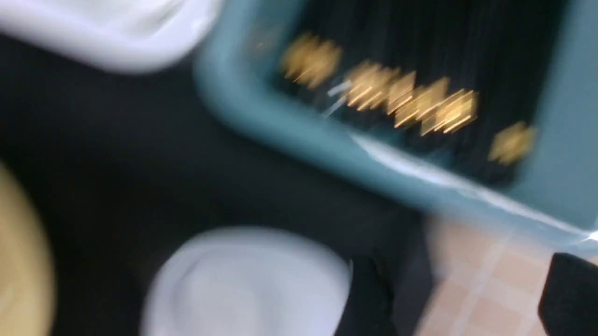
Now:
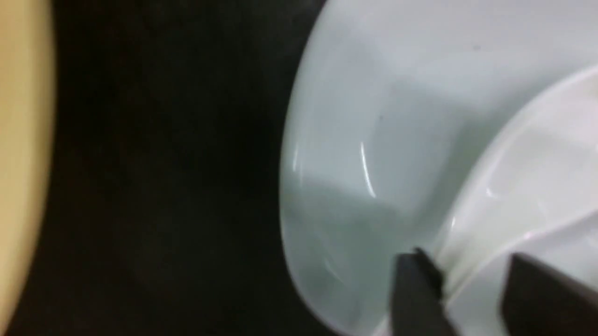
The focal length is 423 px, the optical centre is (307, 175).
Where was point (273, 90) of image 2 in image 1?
[139, 291]
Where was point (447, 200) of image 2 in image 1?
out of view
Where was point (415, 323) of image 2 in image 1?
on the gripper
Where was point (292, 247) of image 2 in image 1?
out of view
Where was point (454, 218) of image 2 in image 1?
out of view
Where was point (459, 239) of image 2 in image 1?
out of view
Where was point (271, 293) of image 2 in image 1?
out of view
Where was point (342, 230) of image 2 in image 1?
out of view
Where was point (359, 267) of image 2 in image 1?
out of view
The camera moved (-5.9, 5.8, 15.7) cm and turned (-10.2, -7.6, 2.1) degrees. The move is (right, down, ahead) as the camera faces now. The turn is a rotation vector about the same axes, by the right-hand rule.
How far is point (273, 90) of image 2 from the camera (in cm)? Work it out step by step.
In image 1: (139, 291)
Lens distortion: small
Corrected for the turn = (139, 291) rotated by (10.2, 7.6, -2.1) degrees = (208, 214)
Shift in y = 214 - 90 = 124 px
Pixels from centre = 214 - 175 = 39 px
Depth = (focal length × move down - pixels from centre × move ahead) / shift = (423 × 5.8 - 39 × 15.7) / 124 = (2453.4 - 612.3) / 124 = 1841.1 / 124 = 14.8 cm
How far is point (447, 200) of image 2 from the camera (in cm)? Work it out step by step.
In image 1: out of view, so can't triangulate
Depth ≈ 14.3 cm
